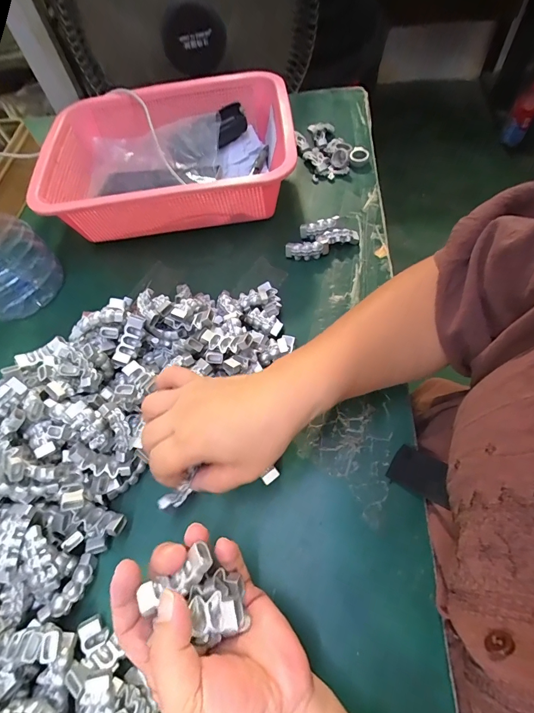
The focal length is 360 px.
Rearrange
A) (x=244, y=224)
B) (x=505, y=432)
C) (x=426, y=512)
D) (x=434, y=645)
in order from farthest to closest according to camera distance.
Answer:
(x=244, y=224), (x=426, y=512), (x=434, y=645), (x=505, y=432)

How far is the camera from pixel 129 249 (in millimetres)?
457

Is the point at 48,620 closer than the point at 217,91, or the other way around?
the point at 48,620

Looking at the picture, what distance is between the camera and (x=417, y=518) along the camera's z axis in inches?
11.26

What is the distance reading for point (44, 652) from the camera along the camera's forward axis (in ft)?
0.745

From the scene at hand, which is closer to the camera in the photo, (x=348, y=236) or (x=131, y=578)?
(x=131, y=578)

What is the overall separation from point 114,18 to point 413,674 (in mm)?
866

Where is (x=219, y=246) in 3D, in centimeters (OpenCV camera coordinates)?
(-5.8, -13.4, 44.2)

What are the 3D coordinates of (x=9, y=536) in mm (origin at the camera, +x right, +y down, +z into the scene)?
(-178, 124, 252)

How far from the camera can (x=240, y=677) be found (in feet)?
0.607

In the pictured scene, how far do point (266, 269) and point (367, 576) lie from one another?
12.37 inches

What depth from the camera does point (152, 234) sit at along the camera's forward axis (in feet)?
1.506

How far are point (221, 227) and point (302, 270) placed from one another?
123 millimetres

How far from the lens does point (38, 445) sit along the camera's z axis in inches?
11.10

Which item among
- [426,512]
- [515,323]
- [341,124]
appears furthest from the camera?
[341,124]

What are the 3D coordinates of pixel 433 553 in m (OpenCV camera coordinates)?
(0.123, 0.146, 0.272)

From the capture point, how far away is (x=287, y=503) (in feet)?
0.979

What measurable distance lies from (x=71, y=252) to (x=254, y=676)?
469 mm

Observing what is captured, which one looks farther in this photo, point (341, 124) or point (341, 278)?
point (341, 124)

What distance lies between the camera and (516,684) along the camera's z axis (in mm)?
154

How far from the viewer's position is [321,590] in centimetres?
27.1

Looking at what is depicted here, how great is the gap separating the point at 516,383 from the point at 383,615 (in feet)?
0.605

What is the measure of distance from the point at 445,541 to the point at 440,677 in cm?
8.0
